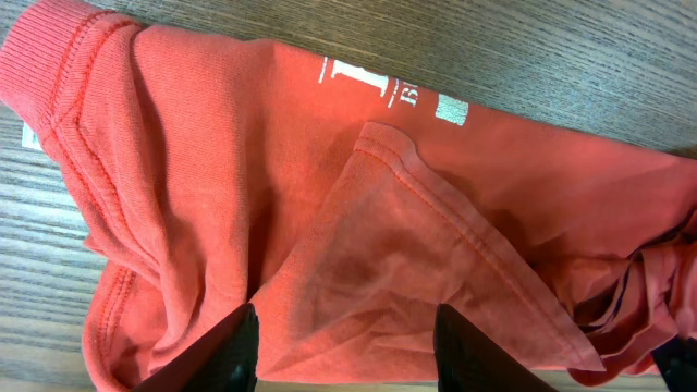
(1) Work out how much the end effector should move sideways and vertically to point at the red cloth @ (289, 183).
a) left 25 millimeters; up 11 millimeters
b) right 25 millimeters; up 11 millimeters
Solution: a)
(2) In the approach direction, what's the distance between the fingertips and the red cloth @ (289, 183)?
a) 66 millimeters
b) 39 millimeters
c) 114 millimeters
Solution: a)
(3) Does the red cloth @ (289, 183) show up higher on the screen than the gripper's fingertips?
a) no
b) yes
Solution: b)
